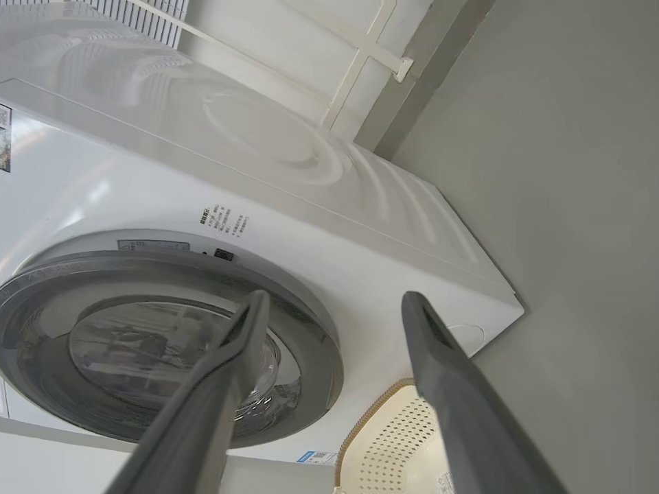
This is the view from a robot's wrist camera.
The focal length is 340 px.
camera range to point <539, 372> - 49.2 centimeters
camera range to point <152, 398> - 57.9 centimeters
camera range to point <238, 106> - 54.8 centimeters
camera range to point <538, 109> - 64.1 centimeters
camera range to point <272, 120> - 58.6 centimeters
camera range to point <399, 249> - 45.3 centimeters
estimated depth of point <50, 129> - 29.8 centimeters
